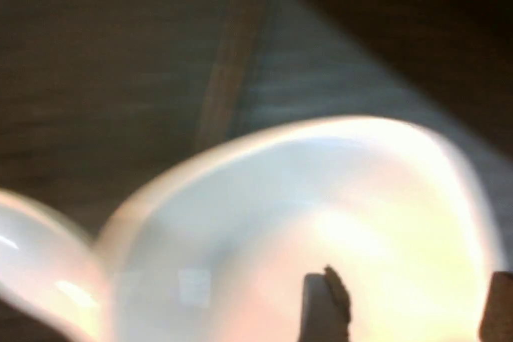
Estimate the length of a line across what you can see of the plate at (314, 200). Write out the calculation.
Actual size: about 15.9 cm
Edges: (100, 238), (497, 238)
Size in pixels = 497 - 100 = 397 px
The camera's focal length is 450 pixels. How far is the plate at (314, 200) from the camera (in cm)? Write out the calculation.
Depth = focal length * actual size / size in pixels = 450 * 15.9 / 397 = 18.0 cm
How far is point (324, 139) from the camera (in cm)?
18.2
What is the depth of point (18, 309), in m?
0.186
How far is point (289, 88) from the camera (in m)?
0.188
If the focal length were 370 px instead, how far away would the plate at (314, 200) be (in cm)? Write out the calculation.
Depth = focal length * actual size / size in pixels = 370 * 15.9 / 397 = 14.8 cm
